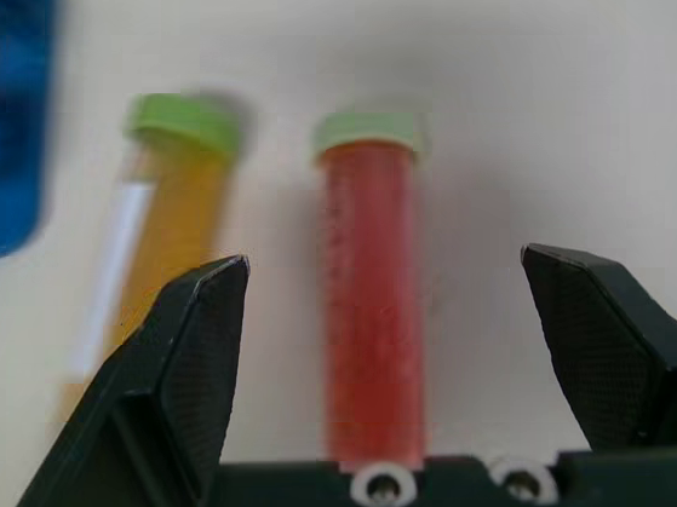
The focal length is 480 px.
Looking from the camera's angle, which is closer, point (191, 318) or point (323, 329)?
point (191, 318)

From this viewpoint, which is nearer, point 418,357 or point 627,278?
point 627,278

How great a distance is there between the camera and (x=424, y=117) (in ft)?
0.537

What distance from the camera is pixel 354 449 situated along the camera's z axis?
0.395 ft

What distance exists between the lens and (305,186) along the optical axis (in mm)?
163

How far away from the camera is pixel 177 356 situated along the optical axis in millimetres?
66

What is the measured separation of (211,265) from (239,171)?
82mm

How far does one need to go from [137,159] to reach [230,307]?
105mm

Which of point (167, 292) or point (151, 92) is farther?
point (151, 92)

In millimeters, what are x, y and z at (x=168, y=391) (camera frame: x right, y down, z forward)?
(-22, 18, 63)

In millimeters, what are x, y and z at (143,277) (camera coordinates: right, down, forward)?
(-58, 7, 143)

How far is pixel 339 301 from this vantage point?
131 millimetres

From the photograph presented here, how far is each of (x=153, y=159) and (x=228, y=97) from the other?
0.039 m

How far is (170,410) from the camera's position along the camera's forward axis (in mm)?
63

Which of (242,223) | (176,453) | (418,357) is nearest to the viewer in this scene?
(176,453)

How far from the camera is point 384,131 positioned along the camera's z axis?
139 mm

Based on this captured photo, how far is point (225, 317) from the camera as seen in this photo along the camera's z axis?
0.088 metres

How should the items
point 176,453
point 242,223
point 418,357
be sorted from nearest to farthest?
point 176,453
point 418,357
point 242,223

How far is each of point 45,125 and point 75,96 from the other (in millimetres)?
16

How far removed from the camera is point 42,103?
0.173 m

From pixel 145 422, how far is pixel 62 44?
0.583 ft

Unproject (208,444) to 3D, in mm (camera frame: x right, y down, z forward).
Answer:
(-20, 29, 74)
